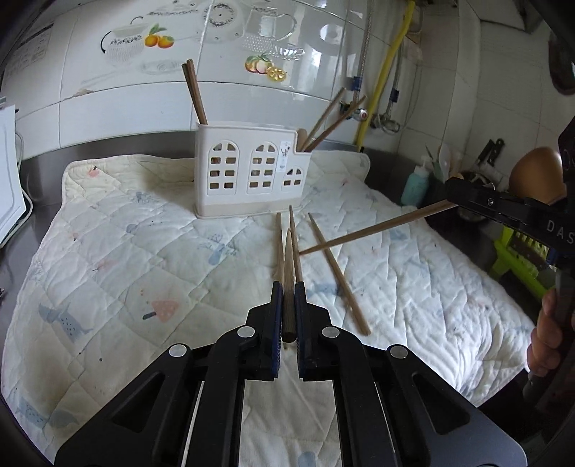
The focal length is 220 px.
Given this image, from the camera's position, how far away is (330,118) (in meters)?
0.520

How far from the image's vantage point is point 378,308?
22.7 cm

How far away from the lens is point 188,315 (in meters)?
0.178

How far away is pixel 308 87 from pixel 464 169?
2.161ft

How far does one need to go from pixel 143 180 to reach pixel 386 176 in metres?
0.707

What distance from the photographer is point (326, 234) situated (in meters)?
0.343

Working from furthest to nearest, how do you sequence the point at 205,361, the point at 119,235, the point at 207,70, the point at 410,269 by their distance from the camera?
1. the point at 207,70
2. the point at 410,269
3. the point at 119,235
4. the point at 205,361

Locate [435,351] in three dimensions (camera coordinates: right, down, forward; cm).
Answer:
(15.6, 12.7, 17.3)

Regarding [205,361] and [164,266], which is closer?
[205,361]

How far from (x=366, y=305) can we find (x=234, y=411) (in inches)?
8.41

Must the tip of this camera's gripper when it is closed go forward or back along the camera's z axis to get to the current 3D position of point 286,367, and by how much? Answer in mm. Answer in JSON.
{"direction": "forward", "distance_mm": 25}

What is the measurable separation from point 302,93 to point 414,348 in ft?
1.757

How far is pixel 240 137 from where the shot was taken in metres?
0.280

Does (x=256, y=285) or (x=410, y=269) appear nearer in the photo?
(x=256, y=285)

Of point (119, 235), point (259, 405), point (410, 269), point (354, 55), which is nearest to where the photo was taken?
point (259, 405)

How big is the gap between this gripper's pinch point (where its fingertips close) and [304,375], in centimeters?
6.6

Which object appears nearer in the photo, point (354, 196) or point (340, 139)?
point (354, 196)

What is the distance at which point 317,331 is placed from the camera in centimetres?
8.4

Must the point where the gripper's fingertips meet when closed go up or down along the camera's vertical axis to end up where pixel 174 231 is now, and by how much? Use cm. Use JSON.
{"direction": "up", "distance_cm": 3.7}

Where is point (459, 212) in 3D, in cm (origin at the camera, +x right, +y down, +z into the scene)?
(51.9, -6.1, 53.3)

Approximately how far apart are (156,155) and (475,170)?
975mm

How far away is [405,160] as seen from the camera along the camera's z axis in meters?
0.646

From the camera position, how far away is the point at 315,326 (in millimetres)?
86

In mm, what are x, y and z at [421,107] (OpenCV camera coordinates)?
(434, -415, 552)

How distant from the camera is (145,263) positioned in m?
0.216

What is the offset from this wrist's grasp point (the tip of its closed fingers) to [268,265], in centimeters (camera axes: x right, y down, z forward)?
(-2.5, 0.4, 12.9)

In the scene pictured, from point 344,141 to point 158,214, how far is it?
507 millimetres
